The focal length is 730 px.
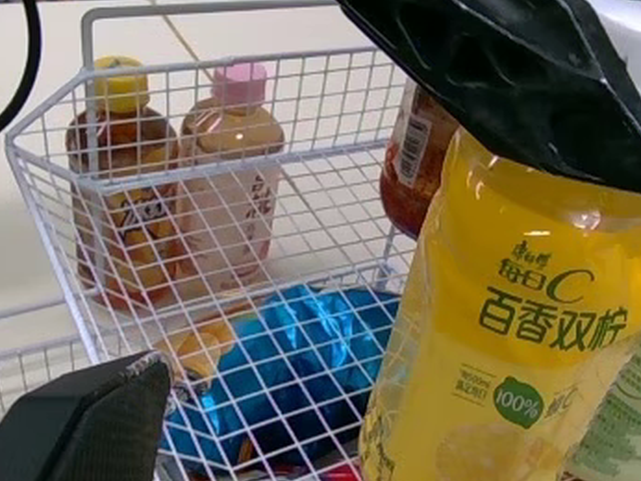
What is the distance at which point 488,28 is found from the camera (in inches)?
4.26

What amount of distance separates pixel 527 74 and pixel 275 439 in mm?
230

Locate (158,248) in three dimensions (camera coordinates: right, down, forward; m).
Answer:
(-0.091, 0.006, 0.416)

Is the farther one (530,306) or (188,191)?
(188,191)

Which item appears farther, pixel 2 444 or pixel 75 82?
pixel 75 82

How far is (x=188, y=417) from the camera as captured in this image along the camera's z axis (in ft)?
0.973

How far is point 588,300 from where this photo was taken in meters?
0.143

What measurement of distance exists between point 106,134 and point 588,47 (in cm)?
26.9

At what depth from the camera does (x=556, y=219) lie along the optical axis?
5.36 inches

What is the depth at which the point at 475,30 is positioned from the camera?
111 mm

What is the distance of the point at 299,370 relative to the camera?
12.67 inches

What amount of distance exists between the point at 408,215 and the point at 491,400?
17.3cm

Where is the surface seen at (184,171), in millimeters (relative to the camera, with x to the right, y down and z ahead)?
(-62, -31, 338)

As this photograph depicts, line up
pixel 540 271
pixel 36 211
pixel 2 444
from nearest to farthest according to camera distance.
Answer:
pixel 2 444 < pixel 540 271 < pixel 36 211

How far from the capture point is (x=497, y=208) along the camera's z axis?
14.0 centimetres

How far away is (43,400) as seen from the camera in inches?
2.96

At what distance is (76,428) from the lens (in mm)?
71

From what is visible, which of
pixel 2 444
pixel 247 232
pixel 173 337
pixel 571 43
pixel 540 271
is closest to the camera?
pixel 2 444

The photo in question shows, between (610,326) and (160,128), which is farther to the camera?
(160,128)

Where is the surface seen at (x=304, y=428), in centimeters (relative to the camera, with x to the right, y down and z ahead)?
(-0.7, 8.2, 31.2)

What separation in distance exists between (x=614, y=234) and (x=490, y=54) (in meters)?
0.048

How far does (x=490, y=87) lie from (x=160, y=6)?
0.196 metres

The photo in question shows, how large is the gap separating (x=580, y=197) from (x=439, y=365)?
0.056m
